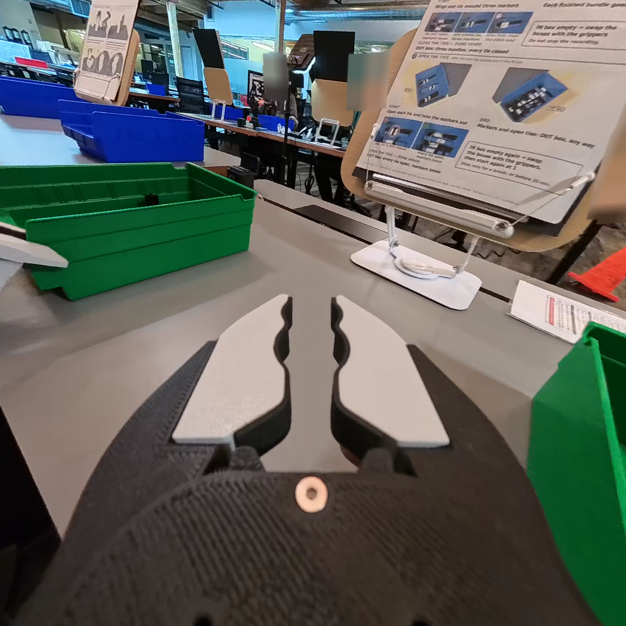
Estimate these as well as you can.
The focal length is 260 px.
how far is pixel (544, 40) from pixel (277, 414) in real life 507 millimeters
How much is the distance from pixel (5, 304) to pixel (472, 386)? 537 millimeters
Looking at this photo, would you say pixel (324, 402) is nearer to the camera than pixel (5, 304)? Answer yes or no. yes
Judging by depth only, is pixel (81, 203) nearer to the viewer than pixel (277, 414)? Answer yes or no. no
